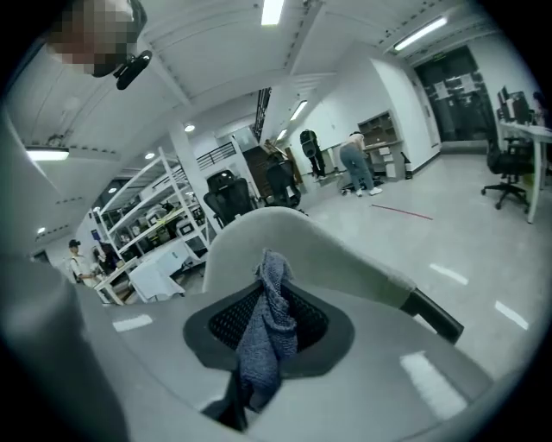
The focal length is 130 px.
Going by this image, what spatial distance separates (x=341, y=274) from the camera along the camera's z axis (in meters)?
0.256

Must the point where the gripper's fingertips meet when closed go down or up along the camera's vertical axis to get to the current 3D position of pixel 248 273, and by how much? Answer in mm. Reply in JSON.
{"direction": "down", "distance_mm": 91}

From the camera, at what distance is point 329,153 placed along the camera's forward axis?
3409mm

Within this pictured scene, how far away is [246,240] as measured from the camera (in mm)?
313

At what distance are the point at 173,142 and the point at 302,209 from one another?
9.085 feet

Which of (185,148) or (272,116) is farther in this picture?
(272,116)

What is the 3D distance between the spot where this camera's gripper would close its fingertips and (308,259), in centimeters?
20.9

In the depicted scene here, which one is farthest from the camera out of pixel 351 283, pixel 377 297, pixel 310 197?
pixel 310 197

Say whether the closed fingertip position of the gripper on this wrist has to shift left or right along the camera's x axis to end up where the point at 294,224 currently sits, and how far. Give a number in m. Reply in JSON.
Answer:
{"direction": "right", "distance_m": 0.055}

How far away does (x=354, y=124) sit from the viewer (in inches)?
93.39

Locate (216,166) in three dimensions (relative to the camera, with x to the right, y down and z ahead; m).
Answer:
(-3.253, -2.939, 6.934)

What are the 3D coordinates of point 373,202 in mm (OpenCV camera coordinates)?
(1471, -216, 1649)

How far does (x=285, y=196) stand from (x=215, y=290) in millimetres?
1701

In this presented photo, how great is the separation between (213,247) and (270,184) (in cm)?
157.5

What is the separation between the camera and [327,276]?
279 mm

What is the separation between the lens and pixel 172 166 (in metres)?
1.892

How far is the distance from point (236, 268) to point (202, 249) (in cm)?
218.7

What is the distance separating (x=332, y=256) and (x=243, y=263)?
21.1 centimetres

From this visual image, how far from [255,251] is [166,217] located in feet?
6.621

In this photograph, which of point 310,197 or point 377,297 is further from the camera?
point 310,197

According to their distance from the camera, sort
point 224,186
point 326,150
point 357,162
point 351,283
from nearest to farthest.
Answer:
point 351,283, point 224,186, point 357,162, point 326,150

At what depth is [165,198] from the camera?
213.1cm

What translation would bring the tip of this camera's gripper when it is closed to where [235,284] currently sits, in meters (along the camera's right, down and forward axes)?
(-0.089, 0.121, 0.202)

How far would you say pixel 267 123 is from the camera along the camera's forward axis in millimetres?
4307

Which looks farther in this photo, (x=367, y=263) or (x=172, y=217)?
(x=172, y=217)

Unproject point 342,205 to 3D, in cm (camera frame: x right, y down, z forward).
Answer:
(115.9, -20.1, 202.2)

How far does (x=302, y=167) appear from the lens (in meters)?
5.667
